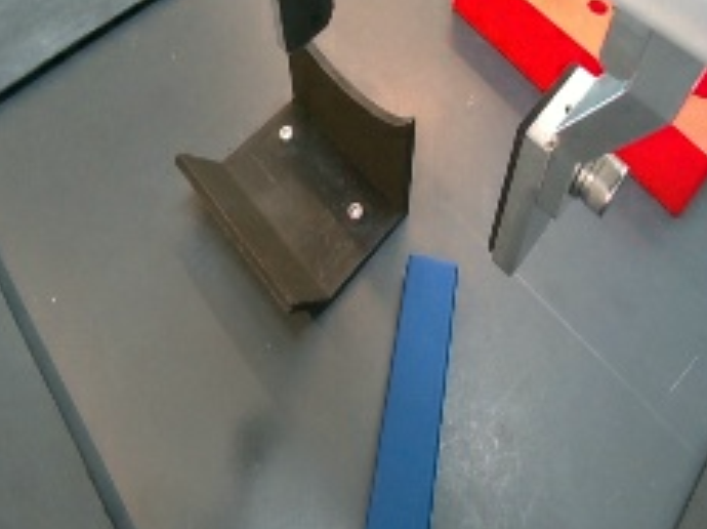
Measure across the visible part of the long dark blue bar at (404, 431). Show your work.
True span ≈ 3.0 cm
Edge pixels: (383, 429), (438, 435)
Span in the image = √((438 − 383)² + (435 − 429)²) = 55 px
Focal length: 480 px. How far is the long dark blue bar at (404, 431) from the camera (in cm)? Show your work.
Distance = focal length × true span / span in the image = 480 × 3.0 / 55 = 26.2 cm
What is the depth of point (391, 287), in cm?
32.0
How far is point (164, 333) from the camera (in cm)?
30.6
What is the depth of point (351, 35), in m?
0.427
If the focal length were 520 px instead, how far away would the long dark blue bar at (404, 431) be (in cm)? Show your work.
Distance = focal length × true span / span in the image = 520 × 3.0 / 55 = 28.4 cm
